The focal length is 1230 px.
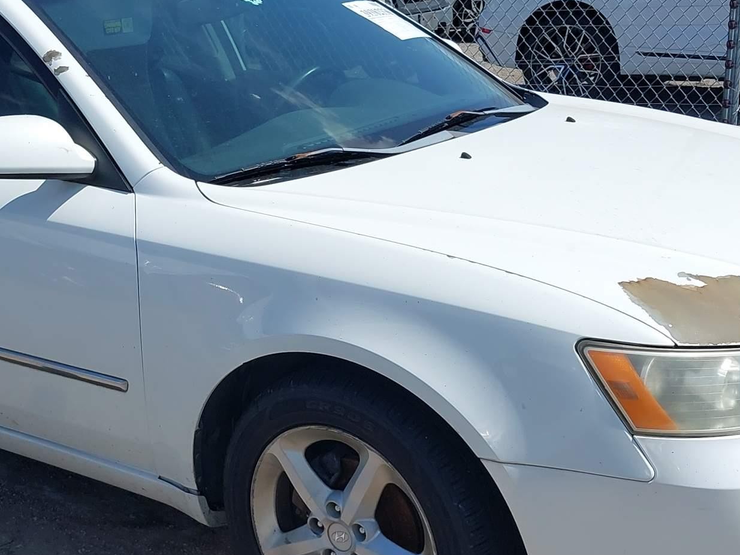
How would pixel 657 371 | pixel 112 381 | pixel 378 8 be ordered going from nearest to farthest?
pixel 657 371 → pixel 112 381 → pixel 378 8

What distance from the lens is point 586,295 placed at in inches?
100

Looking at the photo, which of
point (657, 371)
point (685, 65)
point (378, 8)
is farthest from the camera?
point (685, 65)

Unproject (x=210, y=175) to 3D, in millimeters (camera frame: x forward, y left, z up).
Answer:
(3139, 412, 260)

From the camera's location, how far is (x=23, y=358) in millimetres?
3328

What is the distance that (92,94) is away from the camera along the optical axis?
3.25m

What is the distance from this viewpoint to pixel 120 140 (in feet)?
10.4

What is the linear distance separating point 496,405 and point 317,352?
0.45 m

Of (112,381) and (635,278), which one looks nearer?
(635,278)

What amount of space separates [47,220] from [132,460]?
68 cm

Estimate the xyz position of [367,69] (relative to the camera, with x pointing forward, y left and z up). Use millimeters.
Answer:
(3816, 12, 638)

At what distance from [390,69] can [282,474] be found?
1.46 m

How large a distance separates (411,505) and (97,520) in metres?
1.42

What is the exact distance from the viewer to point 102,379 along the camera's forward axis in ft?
10.5

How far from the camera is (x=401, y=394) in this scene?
2736 millimetres

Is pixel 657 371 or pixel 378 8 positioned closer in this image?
pixel 657 371

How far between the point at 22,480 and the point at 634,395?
7.93ft

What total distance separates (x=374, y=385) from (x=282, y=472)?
400 millimetres

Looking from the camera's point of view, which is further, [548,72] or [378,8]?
[548,72]

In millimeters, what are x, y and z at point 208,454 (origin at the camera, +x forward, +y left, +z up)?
(3126, 416, -456)

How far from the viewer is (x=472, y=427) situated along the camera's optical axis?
2572 mm

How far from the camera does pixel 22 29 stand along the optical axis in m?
3.39

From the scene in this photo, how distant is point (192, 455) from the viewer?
3108mm
